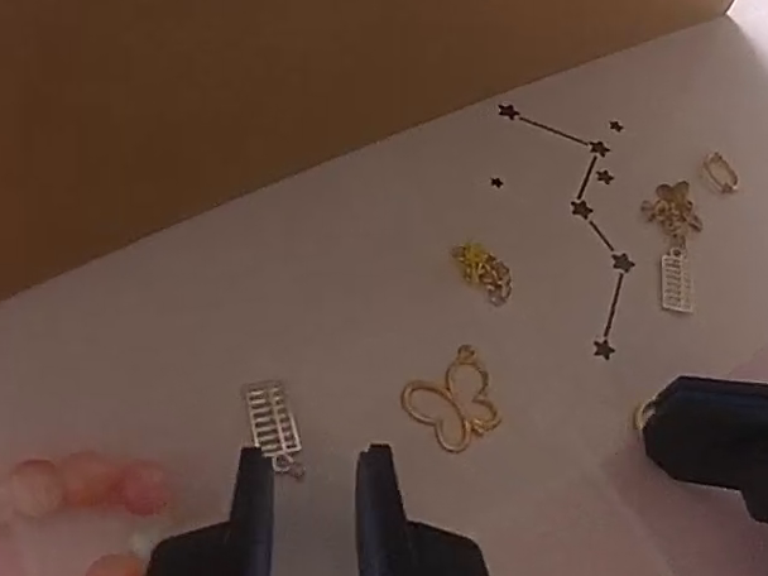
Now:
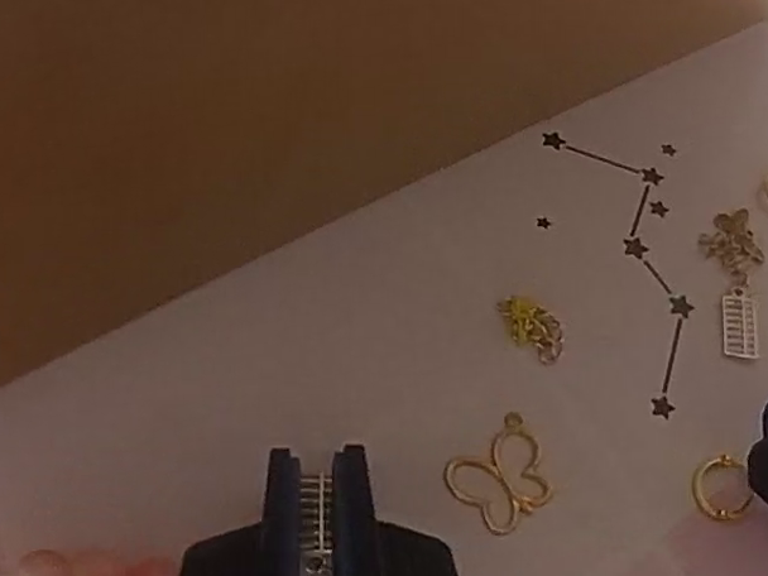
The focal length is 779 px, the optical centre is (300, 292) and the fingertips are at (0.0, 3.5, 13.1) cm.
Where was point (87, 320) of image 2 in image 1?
[77, 250]
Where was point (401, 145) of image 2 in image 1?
[370, 105]
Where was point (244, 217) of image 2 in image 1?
[226, 161]
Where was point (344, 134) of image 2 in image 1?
[320, 90]
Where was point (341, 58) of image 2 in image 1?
[323, 22]
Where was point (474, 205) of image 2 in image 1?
[433, 163]
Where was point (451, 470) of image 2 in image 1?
[408, 393]
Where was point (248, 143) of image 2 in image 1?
[235, 93]
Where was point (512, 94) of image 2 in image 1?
[473, 70]
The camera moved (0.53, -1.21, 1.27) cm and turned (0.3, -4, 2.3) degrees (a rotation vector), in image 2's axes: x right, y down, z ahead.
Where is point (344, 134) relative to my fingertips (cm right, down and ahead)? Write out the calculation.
Match in image 1: (320, 90)
Lens distortion: too large to triangulate
Estimated depth ≈ 13.8 cm
Right of the camera = (x − centre x) × depth ÷ focal length = (344 − 300) × 13.8 ÷ 779 = 0.8 cm
Down from the camera = (y − centre y) × depth ÷ focal length = (134 − 292) × 13.8 ÷ 779 = -2.8 cm
Offset = (right, down, depth) − fingertips = (0.8, -2.8, 13.8) − (0.0, 3.5, 13.1) = (0.8, -6.3, 0.7) cm
If I closed now, would that point be between the fingertips? no
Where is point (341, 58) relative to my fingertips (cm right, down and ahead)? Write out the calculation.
Match in image 1: (323, 22)
Lens distortion: too large to triangulate
Estimated depth ≈ 12.1 cm
Right of the camera = (x − centre x) × depth ÷ focal length = (341 − 300) × 12.1 ÷ 779 = 0.6 cm
Down from the camera = (y − centre y) × depth ÷ focal length = (58 − 292) × 12.1 ÷ 779 = -3.6 cm
Offset = (right, down, depth) − fingertips = (0.6, -3.6, 12.1) − (0.0, 3.5, 13.1) = (0.6, -7.1, -1.0) cm
If I closed now, would that point be between the fingertips? no
